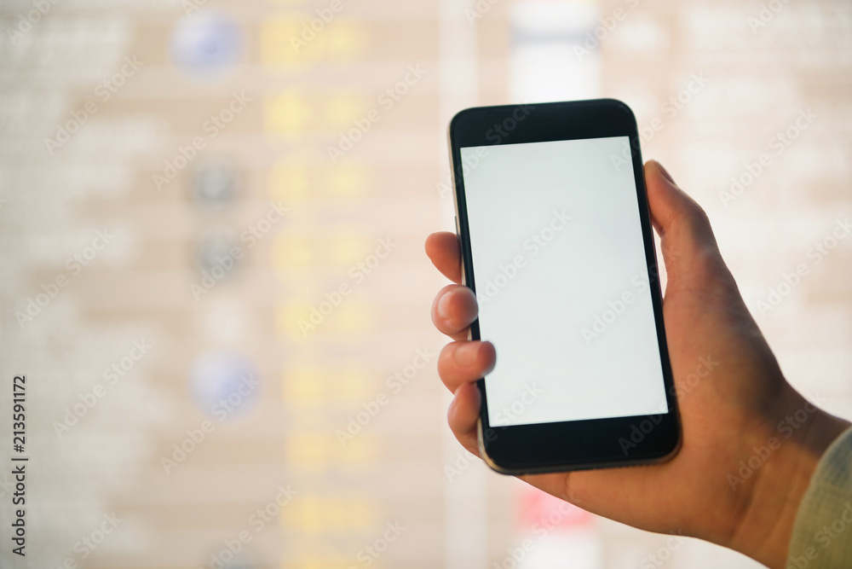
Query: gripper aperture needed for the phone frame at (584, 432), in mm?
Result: Around 69 millimeters across.
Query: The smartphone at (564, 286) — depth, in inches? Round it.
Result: About 10 inches.
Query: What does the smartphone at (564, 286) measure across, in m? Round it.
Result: roughly 0.07 meters
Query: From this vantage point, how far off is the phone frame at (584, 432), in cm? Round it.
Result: The phone frame at (584, 432) sits about 24 centimeters away.
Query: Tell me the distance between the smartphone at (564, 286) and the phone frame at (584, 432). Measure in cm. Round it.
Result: It comes to 6 centimeters.
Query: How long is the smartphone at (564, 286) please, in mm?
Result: About 141 millimeters, I think.
